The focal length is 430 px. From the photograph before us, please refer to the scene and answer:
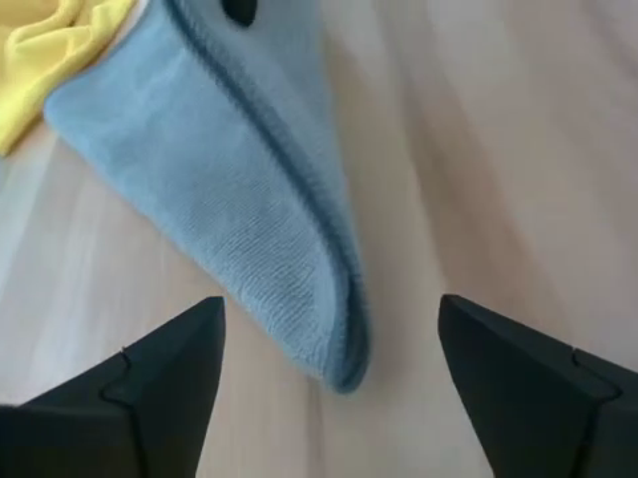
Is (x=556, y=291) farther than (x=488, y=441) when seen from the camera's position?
Yes

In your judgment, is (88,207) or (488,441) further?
(88,207)

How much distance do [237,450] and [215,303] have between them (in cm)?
6.2

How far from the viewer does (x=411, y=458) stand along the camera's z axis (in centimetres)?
11.3

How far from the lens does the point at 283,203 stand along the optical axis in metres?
0.168

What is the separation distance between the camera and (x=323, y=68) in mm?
207

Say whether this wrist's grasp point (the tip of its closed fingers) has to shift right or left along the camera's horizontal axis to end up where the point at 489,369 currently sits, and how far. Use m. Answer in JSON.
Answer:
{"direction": "right", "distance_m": 0.029}

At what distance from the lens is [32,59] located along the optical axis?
0.348 m

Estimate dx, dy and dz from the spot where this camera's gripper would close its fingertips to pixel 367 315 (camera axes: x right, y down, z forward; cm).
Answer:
(1.1, 0.4, 2.5)

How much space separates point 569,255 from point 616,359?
0.029 meters

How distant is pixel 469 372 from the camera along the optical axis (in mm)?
92

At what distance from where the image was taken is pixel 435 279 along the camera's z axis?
135 mm

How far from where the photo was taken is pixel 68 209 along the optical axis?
0.810ft

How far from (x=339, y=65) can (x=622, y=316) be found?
15.3 centimetres

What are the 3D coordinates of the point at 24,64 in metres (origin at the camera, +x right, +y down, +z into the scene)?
(-0.252, -0.149, 0.351)

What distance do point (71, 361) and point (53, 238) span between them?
0.089m

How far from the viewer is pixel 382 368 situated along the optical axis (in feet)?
0.419

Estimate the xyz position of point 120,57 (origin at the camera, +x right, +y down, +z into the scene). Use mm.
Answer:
(-148, -135, 312)

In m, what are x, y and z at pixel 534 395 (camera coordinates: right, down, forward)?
(0.036, 0.026, 0.073)

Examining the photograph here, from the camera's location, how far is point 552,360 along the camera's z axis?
72 mm

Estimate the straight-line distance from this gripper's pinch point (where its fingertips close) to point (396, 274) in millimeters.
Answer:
39

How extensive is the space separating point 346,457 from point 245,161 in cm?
12.6

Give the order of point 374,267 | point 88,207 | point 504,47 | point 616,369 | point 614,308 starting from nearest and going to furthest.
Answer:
point 616,369 < point 614,308 < point 374,267 < point 504,47 < point 88,207

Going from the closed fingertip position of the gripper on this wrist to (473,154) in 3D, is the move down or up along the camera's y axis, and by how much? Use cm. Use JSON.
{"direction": "up", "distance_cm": 4.9}

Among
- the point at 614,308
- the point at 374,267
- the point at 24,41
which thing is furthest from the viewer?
the point at 24,41

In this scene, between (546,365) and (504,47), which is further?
(504,47)

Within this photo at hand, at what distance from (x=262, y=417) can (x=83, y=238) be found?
154 mm
